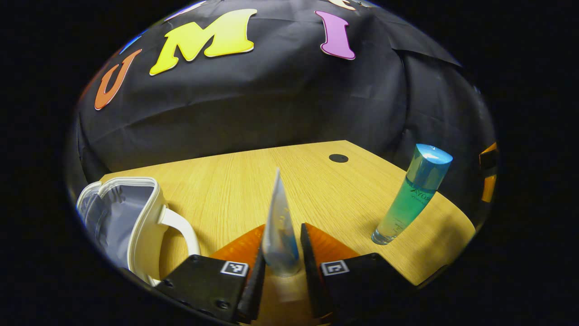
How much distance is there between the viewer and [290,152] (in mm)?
400

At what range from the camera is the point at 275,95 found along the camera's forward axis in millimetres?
348

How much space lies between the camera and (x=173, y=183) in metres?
0.26

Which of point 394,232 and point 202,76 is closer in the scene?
point 394,232

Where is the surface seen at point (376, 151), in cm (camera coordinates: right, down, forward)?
(38.2, -6.5, 53.8)

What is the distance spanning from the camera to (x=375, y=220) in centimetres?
17.5

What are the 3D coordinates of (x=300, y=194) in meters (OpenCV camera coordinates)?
(0.020, 0.058, 0.240)

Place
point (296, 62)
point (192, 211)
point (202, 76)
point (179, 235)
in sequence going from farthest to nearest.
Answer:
point (296, 62) > point (202, 76) > point (192, 211) > point (179, 235)

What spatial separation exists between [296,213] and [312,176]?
110 mm

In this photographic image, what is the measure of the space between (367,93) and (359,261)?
56.7 cm

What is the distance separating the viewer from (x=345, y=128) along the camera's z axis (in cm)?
45.8

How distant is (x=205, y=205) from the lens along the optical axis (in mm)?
209

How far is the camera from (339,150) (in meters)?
0.41

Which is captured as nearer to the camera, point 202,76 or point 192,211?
point 192,211

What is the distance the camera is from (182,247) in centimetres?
12.7

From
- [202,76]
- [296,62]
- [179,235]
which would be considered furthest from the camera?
[296,62]

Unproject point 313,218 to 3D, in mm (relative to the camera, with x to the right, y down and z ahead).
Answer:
(36, 87, 191)

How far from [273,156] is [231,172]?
124 mm

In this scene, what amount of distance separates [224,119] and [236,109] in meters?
0.04

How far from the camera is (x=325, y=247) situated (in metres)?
0.09

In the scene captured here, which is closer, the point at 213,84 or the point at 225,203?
the point at 225,203

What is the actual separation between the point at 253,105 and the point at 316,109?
7.35 inches

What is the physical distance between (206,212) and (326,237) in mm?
188
